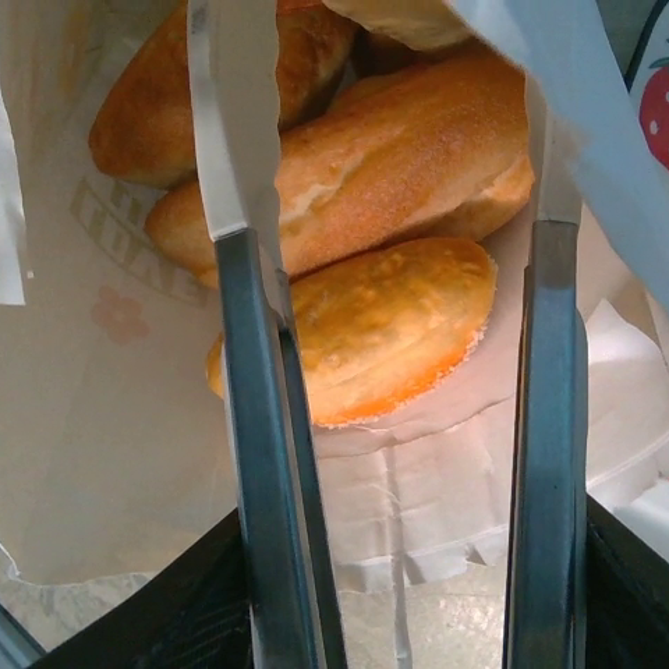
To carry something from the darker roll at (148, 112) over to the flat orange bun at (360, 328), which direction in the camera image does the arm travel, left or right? right
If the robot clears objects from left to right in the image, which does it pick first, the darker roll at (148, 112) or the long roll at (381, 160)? the darker roll
